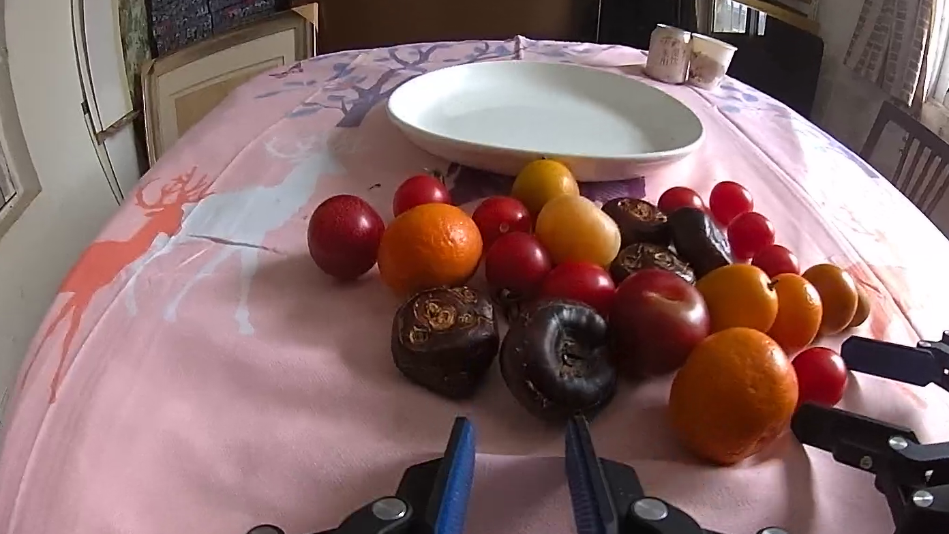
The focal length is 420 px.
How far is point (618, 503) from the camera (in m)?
0.082
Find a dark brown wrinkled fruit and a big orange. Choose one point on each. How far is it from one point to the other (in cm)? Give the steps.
Dark brown wrinkled fruit: pixel (448, 329), depth ≈ 14.5 cm
Big orange: pixel (432, 246), depth ≈ 16.3 cm
Gap across the image ≈ 3.5 cm
Depth gap = 16.3 - 14.5 = 1.8 cm
Total distance = sqrt(gap across the image^2 + depth gap^2) = sqrt(3.5^2 + 1.8^2) = 3.9 cm
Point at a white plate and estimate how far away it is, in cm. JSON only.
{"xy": [493, 114], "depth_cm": 34.3}
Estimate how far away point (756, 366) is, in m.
0.116
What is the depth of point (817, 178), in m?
0.339
